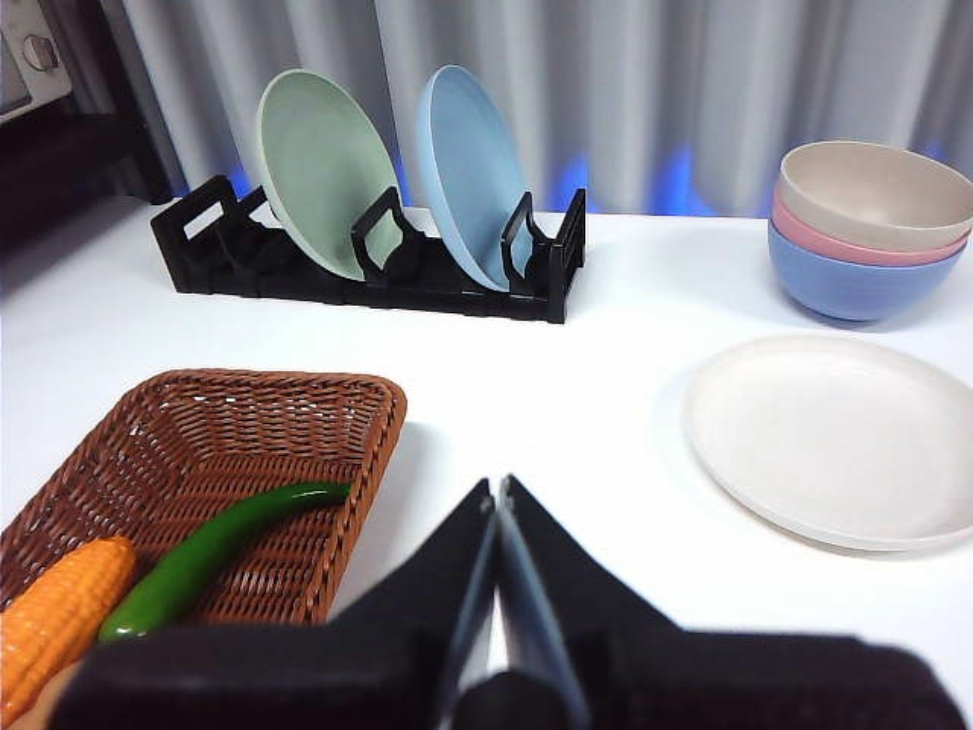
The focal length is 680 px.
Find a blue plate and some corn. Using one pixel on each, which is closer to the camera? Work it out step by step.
Blue plate: at (472, 160), depth ≈ 62.8 cm
Corn: at (53, 616), depth ≈ 33.0 cm
Compare the depths: 33.0 < 62.8
Closer: corn
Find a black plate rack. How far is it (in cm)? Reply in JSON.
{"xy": [365, 266], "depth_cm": 64.2}
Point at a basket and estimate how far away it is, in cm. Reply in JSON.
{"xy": [228, 426], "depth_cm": 47.5}
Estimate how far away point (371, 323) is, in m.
0.642
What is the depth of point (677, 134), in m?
0.737
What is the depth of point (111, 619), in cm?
33.4
